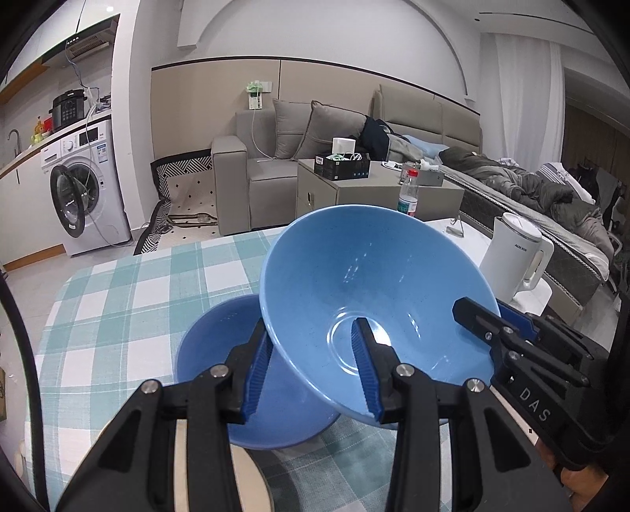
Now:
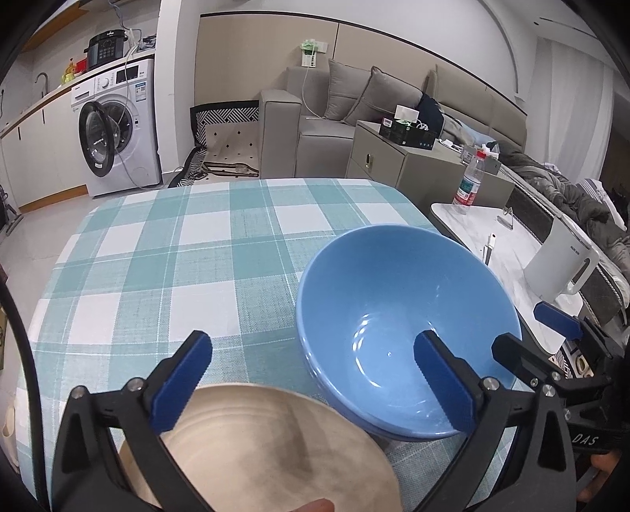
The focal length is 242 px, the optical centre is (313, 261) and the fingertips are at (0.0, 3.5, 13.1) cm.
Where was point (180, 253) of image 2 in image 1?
[133, 315]
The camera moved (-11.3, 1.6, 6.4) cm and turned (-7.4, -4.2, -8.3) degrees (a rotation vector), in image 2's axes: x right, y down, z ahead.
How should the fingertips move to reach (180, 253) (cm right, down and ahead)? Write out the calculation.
Same point in image 1: (133, 315)
Lens distortion: too large to triangulate
Depth by eye ≈ 28.7 cm
Right of the camera ≈ -17.8 cm
Down from the camera ≈ -1.1 cm
Offset = (right, down, depth) - fingertips = (-17.8, -1.1, 28.7) - (0.0, 3.5, 13.1) = (-17.8, -4.6, 15.6) cm
Would the fingertips close on that exact spot? no
